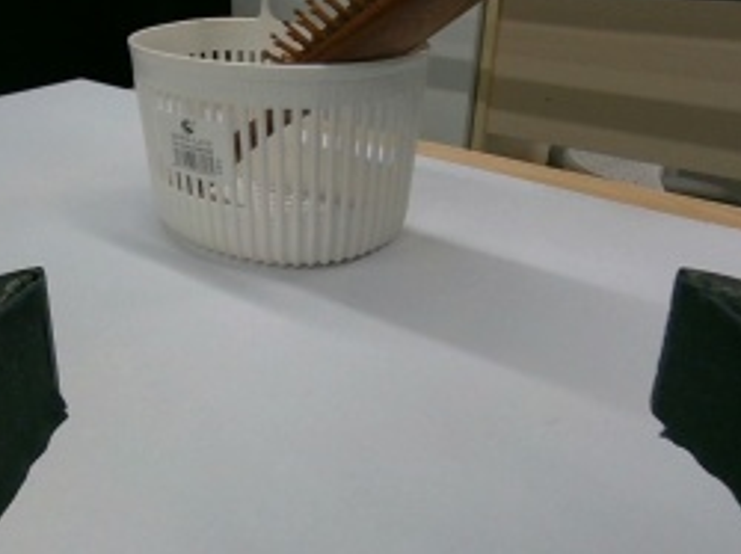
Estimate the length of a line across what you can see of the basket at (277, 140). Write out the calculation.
Actual size ≈ 14.0 cm
Edge pixels: (144, 121), (425, 76)
Apparent size = √((425 − 144)² + (121 − 76)²) = 285 px
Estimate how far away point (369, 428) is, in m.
0.221
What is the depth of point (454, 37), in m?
1.455
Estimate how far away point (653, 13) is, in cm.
121.4
